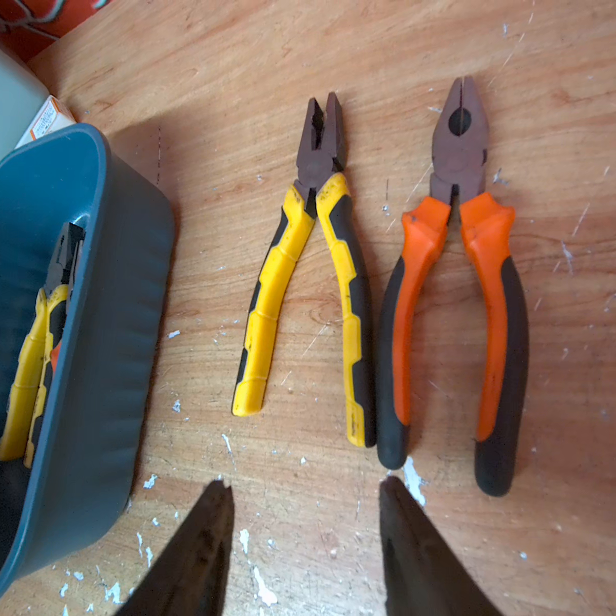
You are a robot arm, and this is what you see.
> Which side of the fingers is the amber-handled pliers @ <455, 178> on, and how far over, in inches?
right by 2.5
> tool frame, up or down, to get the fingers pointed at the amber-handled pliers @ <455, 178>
up
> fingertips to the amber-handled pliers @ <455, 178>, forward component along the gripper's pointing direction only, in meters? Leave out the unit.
0.095
